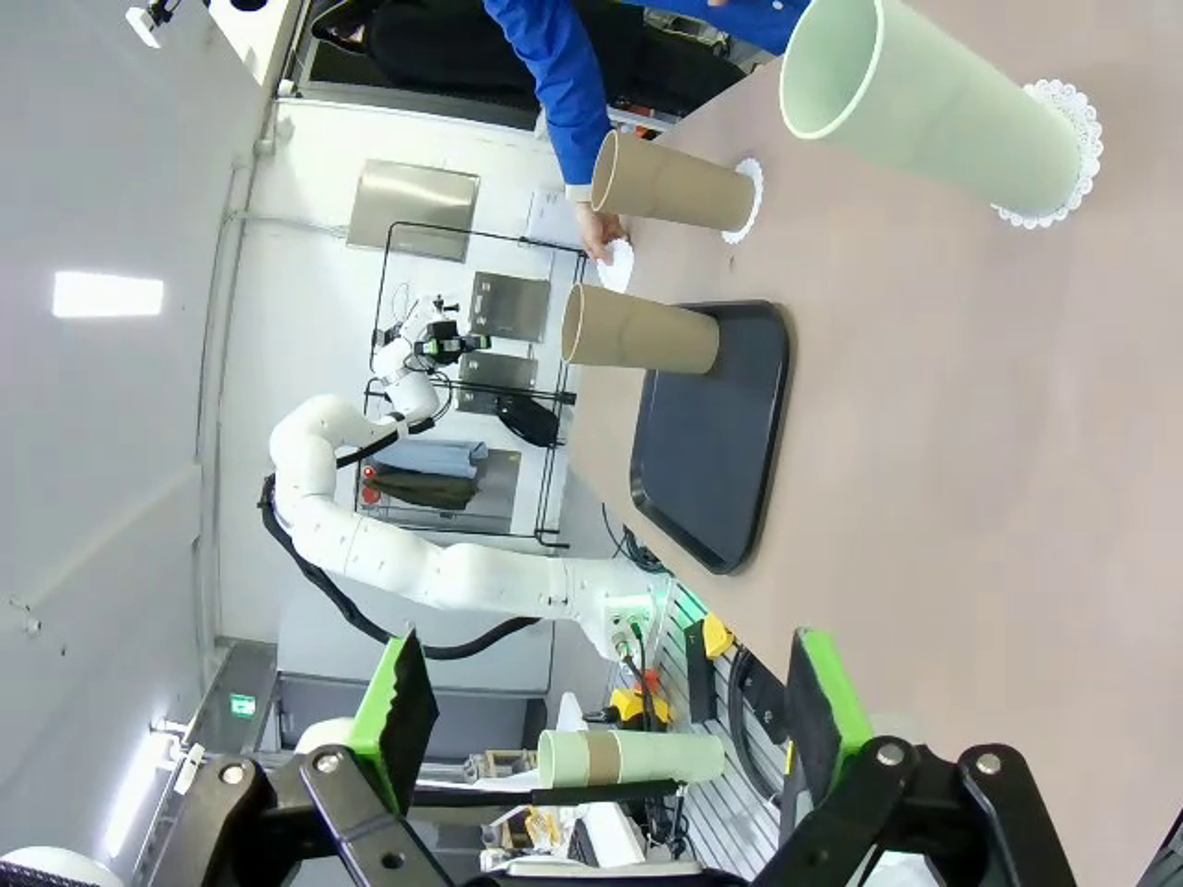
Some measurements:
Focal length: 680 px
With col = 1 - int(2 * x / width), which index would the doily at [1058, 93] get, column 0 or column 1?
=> column 0
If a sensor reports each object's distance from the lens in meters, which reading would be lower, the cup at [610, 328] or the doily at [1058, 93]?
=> the doily
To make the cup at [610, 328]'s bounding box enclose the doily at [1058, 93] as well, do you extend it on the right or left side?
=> right
